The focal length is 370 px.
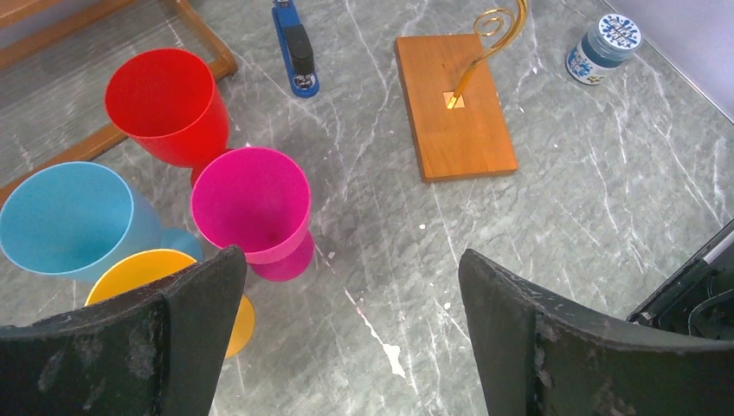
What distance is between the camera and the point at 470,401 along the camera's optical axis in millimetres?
389

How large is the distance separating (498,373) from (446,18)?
0.566 meters

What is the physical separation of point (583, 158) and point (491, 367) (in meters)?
0.476

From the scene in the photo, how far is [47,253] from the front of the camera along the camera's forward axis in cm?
27.6

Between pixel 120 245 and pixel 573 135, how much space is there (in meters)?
0.533

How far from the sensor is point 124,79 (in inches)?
11.78

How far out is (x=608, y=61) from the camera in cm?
49.4

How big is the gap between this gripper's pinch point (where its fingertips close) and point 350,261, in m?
0.279

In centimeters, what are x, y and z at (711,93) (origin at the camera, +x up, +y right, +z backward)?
(17.7, 52.3, -56.0)

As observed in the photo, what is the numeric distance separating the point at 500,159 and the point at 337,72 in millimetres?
245

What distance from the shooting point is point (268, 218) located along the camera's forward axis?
369 mm

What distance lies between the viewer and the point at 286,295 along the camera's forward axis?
407mm

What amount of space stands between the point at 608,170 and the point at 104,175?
22.17 inches

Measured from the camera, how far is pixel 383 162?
0.469 meters

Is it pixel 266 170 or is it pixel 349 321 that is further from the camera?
pixel 349 321

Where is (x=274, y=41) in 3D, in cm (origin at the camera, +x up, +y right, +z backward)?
(23.4, -12.6, -51.5)

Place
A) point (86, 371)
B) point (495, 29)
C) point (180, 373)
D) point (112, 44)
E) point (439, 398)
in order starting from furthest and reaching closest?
point (495, 29), point (112, 44), point (439, 398), point (180, 373), point (86, 371)

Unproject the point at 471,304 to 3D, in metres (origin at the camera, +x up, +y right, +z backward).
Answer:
(-0.033, 0.037, -0.133)

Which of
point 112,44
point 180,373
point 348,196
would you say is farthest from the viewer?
point 112,44

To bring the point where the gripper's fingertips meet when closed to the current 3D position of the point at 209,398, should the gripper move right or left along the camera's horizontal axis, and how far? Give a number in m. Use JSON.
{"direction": "left", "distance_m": 0.043}

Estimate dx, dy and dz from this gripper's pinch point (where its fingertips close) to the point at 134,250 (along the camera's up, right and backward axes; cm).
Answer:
(-1.2, -16.0, -11.7)

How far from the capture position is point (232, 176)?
0.296 m

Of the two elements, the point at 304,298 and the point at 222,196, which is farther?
the point at 304,298

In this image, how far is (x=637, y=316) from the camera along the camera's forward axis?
17.12 inches

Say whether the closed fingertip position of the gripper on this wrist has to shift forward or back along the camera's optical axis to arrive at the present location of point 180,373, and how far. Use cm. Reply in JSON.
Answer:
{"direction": "back", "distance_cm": 5.1}

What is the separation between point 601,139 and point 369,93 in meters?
0.325

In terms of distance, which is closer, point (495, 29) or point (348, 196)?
point (348, 196)
